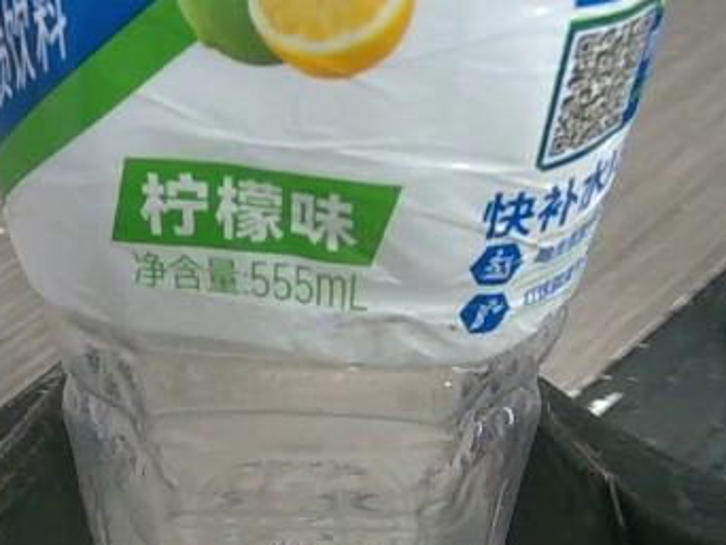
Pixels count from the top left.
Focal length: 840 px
The z-distance from the camera to the spot at pixel (79, 47) is 71 mm.
The spot at pixel (406, 147) has a depth from the camera of 74 mm.
Along the camera's viewing axis, the spot at pixel (111, 134) is 75 mm out.
Measured from the camera, the spot at pixel (194, 172) is 76 mm away.
The spot at pixel (3, 319) is at a depth of 277 mm.
The spot at pixel (9, 471) appears at a camera distance of 91 mm.
By my estimate, the spot at pixel (465, 306) is 84 mm from the camera.
